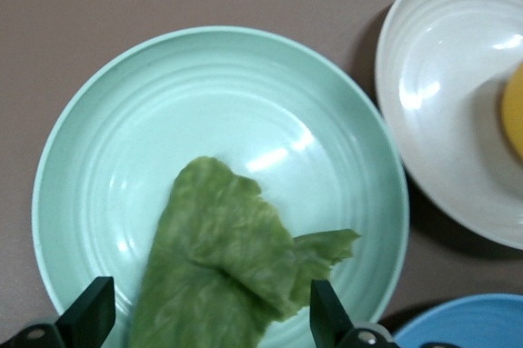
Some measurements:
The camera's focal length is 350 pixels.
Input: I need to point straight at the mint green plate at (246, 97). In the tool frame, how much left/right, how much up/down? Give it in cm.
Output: Move the gripper 1.8cm to the right and 9.9cm up.
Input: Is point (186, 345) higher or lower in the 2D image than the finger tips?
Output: In the 2D image, point (186, 345) appears lower than the finger tips.
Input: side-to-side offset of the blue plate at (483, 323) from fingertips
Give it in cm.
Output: About 15.6cm to the right.
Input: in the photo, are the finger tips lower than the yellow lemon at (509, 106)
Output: Yep.
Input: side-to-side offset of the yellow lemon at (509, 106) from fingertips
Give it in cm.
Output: About 18.2cm to the right.
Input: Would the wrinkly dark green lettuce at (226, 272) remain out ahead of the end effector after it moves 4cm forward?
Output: nope
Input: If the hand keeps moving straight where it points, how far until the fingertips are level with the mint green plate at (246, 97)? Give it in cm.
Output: The mint green plate at (246, 97) is 6.1cm ahead.
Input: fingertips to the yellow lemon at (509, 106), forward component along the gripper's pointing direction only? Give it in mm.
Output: About 63mm.
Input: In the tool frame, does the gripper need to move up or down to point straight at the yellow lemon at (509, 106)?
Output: For pointing at the yellow lemon at (509, 106), the required vertical shift in gripper coordinates is up.
